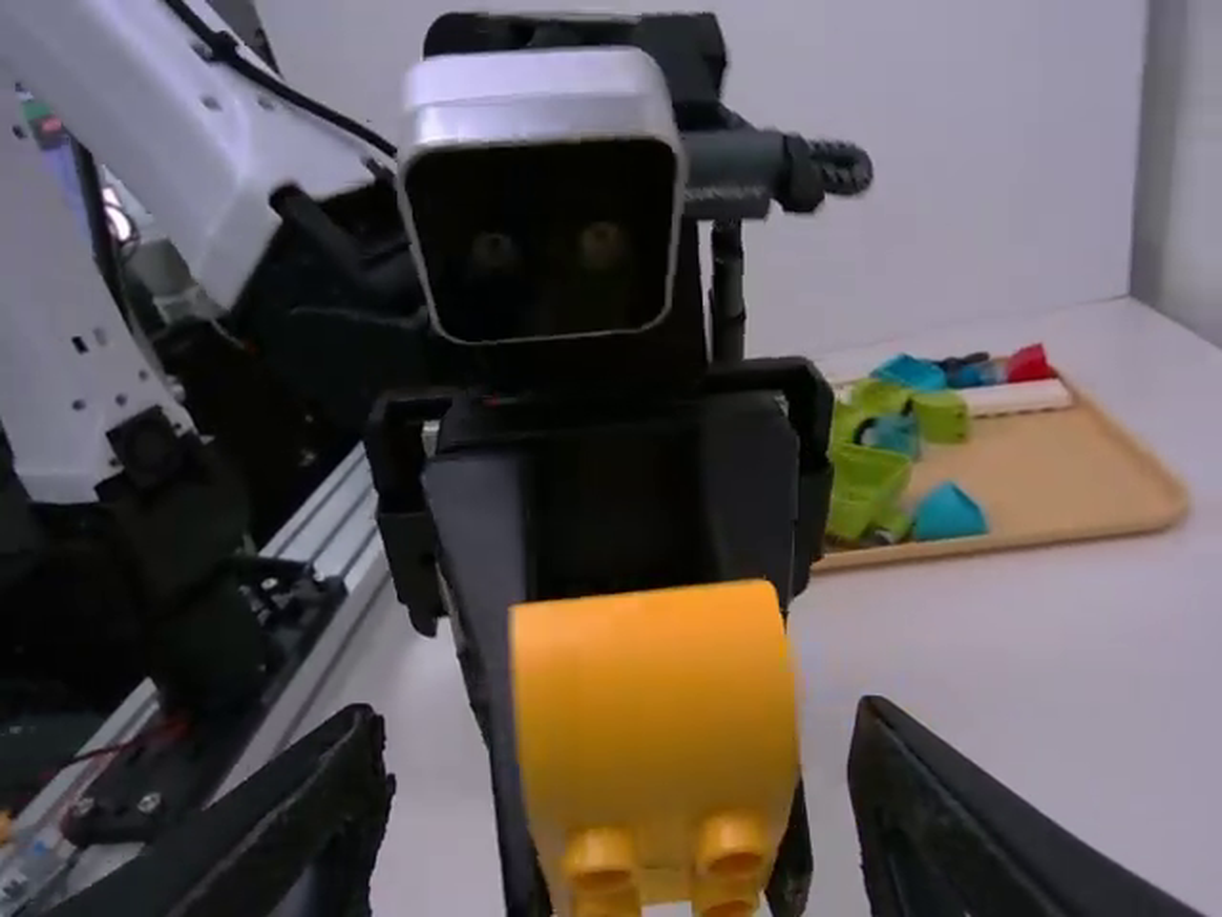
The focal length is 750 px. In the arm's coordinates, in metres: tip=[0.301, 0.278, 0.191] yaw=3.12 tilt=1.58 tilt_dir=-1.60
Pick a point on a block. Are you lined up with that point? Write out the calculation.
Block: pixel (653, 717)
Where the gripper would land, going straight down: (618, 741)
Offset right in the image ≈ 0.006 m
Offset up in the image ≈ -0.009 m (measured in the arm's xy plane; from this camera angle, the point appears above the landing spot)
Image right, in the arm's axes = (cos(yaw), sin(yaw)) = (cos(3.12), sin(3.12)) = (-1.000, 0.022)
Image up, in the arm's axes = (-sin(yaw), cos(yaw)) = (-0.022, -1.000)
Move = offset right · image right + offset up · image up = 0.006 · (-1.000, 0.022) + (-0.009) · (-0.022, -1.000) = (-0.006, 0.009) m
Goal = tip + move = (0.301, 0.278) + (-0.006, 0.009) = (0.295, 0.287) m
Distance to move = √((-0.006)² + 0.009²) = 0.011 m
Lined up (within 0.02 m)? 0.011 < 0.02, so yes
